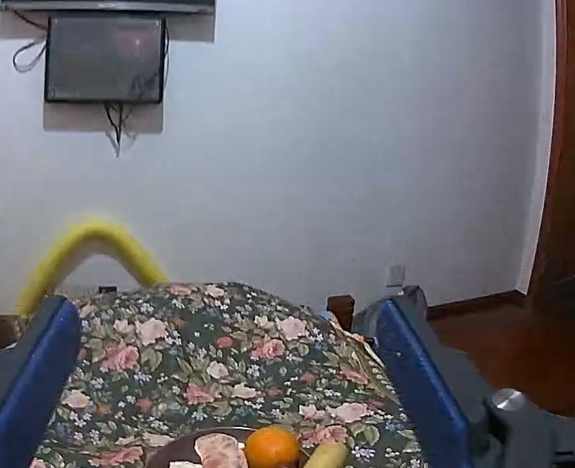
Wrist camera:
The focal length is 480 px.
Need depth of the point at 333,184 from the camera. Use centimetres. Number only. 184.0
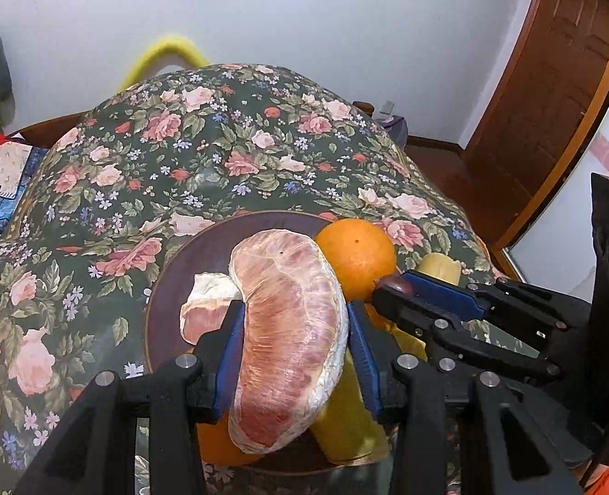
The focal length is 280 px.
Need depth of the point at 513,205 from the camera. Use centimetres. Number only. 157.3
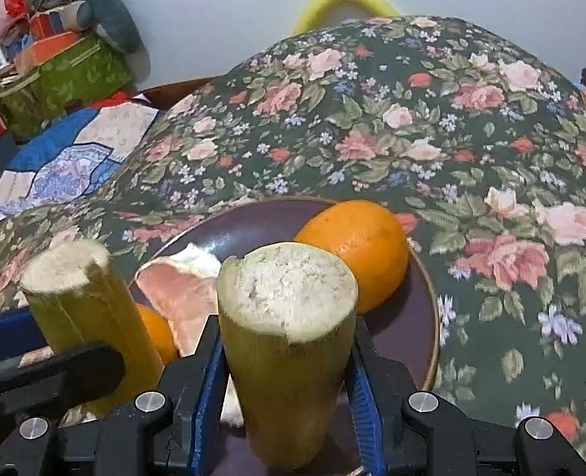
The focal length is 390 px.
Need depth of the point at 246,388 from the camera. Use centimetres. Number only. 9.8
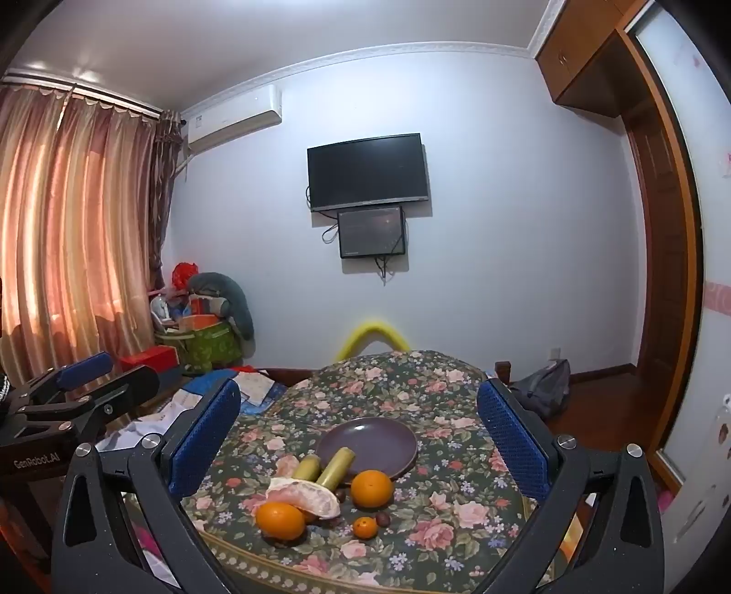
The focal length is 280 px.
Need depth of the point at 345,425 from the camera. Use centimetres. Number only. 56.7
